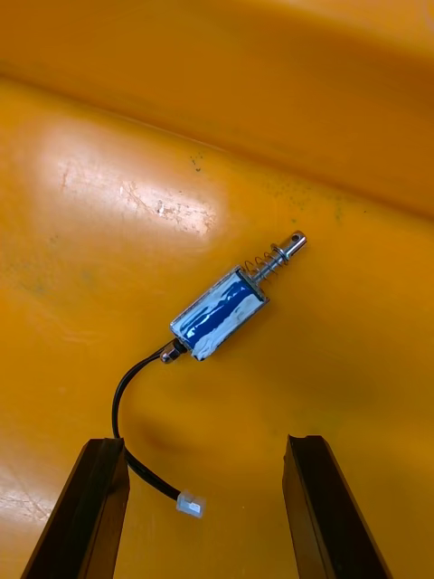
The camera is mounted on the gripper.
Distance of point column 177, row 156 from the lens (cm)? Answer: 12.6 cm.
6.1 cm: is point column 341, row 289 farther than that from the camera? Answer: Yes.
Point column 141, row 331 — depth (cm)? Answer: 12.7 cm.
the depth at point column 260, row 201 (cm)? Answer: 12.5 cm.
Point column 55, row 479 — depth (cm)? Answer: 12.9 cm.
